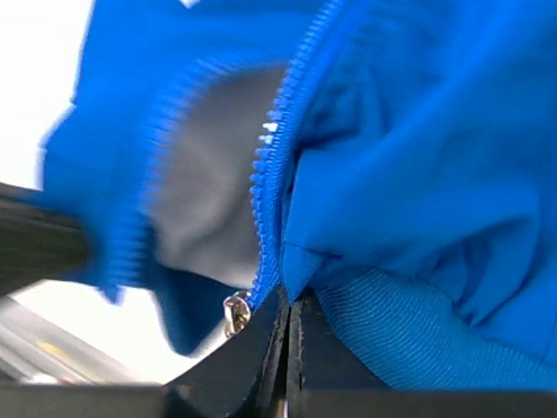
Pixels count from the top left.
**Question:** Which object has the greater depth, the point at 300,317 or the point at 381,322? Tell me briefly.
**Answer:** The point at 381,322 is the farther one.

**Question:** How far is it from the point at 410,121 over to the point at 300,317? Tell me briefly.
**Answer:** About 3 in.

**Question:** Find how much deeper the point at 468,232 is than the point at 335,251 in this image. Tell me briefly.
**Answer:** 1 in behind.

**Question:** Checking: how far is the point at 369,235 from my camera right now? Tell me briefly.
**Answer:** About 6 in.

